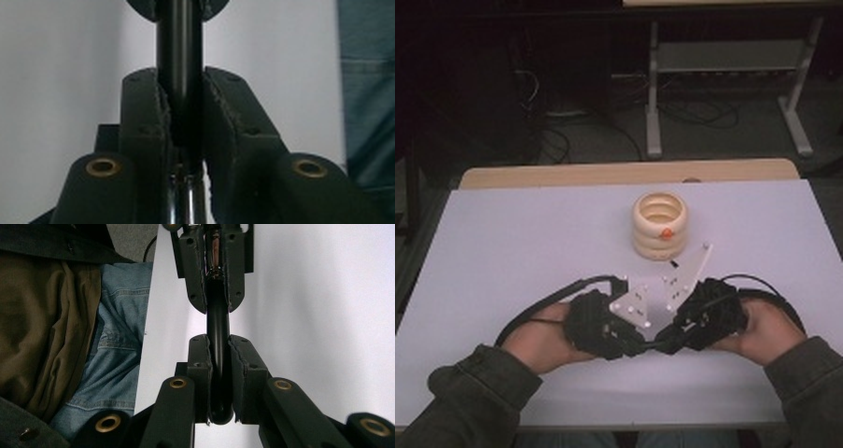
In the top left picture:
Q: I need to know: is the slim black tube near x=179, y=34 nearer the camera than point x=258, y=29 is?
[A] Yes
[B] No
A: A
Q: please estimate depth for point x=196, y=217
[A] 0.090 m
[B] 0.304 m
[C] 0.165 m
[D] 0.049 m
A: A
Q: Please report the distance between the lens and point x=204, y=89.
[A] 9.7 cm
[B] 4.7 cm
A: A
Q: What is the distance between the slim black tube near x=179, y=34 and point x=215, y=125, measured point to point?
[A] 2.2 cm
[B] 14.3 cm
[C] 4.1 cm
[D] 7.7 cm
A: A
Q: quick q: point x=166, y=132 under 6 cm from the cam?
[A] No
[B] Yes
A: A
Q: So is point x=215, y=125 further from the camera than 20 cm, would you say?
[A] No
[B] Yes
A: A
